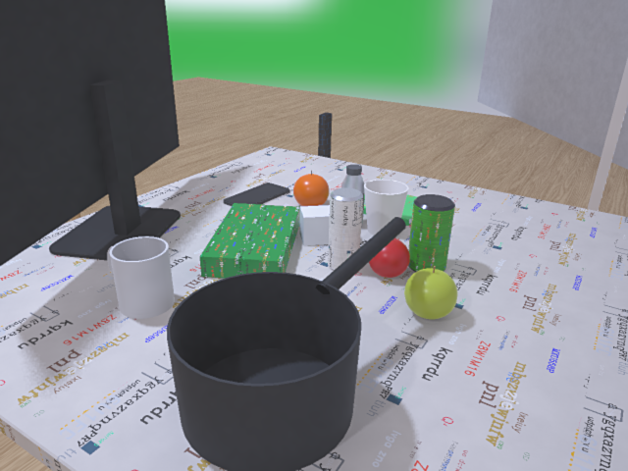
<question>For this image, determine the depth of the spot at (303, 329). (in cm) Roughly is fine. Say it as you would aloud.</question>
<answer>sixty-four centimetres</answer>
<question>which is nearer, the box @ (251, 240) or the pot @ (267, 349)</question>
<answer>the pot</answer>
<question>Looking at this photo, is the cup @ (383, 203) or the spot at (238, 355) farther from where the picture was taken?</question>
<answer>the cup @ (383, 203)</answer>
<question>Which lies at a shorter distance from the camera: the mug @ (142, 278) or the spot at (18, 432)?</question>
<answer>the spot at (18, 432)</answer>
<question>Is it the case that the spot at (407, 213) lies farther from the camera than the spot at (193, 185)? (Y/N)</question>
<answer>N</answer>
<question>What is the distance between the camera and the spot at (171, 211)? (in cm) Roughly is fine. Say it as you would aloud.</question>
<answer>one hundred five centimetres</answer>
<question>What's the camera's distance to the spot at (115, 3)? (in cm) Roughly is fine. Say it as you would aloud.</question>
<answer>eighty-nine centimetres</answer>
<question>I'm wondering how far the mug @ (142, 278) is from the cup @ (383, 203). (in cm) Roughly is fine. Say it as you would aloud.</question>
<answer>forty-five centimetres</answer>
